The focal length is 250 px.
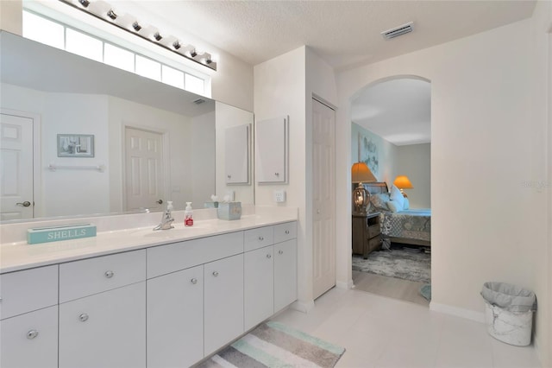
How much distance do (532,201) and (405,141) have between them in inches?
228

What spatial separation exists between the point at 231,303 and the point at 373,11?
2.33 m

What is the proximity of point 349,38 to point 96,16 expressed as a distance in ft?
6.35

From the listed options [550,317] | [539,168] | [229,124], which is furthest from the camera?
[229,124]

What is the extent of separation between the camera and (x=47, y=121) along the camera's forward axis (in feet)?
4.80

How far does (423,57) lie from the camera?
246 centimetres

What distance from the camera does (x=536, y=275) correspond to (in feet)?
6.23

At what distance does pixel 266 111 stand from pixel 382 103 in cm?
243

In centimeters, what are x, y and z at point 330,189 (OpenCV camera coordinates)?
(62, 6, 286)

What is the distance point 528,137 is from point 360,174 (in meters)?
2.26

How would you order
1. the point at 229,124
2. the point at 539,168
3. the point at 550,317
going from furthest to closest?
1. the point at 229,124
2. the point at 539,168
3. the point at 550,317

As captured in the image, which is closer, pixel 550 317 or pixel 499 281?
pixel 550 317

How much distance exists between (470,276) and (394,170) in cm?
594

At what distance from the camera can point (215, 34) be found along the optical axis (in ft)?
7.09

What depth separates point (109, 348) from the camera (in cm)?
117

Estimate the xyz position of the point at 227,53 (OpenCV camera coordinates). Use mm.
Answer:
(-473, -1270, 2467)

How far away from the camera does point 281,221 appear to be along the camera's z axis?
2.21 metres

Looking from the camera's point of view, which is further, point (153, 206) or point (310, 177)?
point (310, 177)

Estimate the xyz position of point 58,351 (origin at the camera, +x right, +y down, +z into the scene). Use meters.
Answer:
(-0.88, 0.67, 1.02)

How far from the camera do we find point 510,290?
203 cm

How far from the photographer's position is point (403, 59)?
256 cm

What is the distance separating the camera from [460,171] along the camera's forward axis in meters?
2.27

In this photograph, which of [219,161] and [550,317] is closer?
[550,317]
